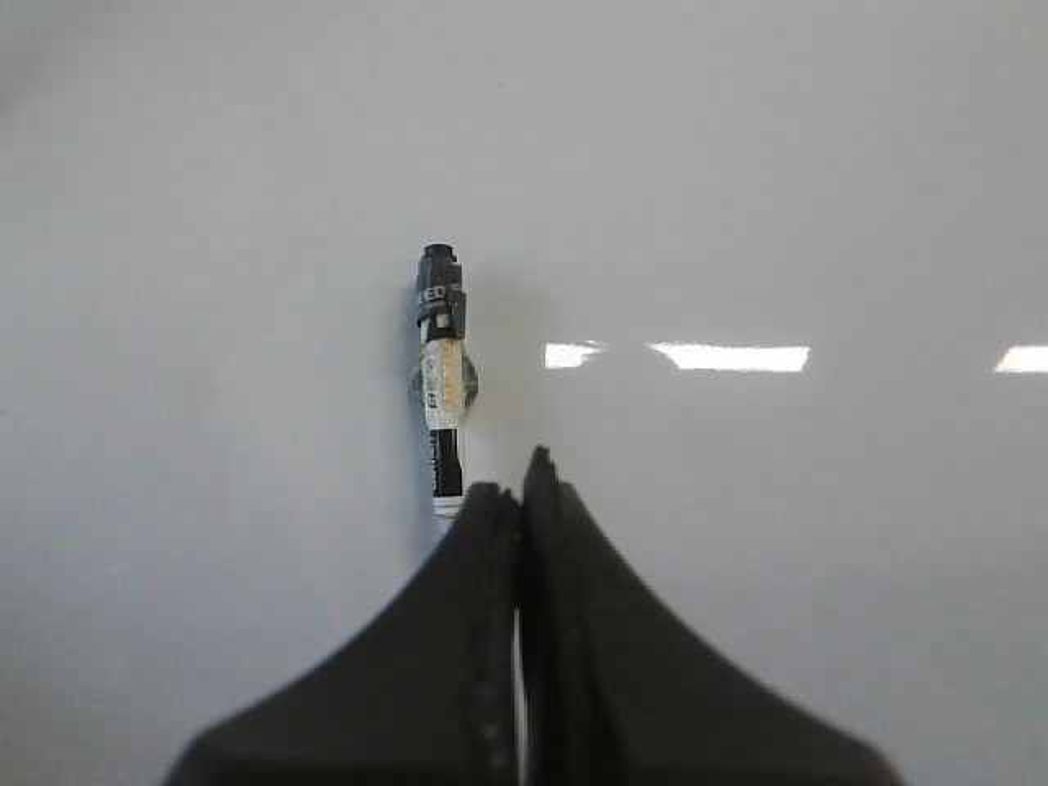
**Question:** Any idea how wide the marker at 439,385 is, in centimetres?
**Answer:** ~1.8 centimetres

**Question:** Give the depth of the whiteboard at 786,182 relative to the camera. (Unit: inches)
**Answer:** ~15.0 inches

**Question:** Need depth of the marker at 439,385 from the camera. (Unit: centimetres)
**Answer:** ~34.2 centimetres

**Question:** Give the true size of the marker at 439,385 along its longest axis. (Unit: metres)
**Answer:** ~0.123 metres

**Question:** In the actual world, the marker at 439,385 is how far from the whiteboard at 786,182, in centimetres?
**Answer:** ~19.0 centimetres

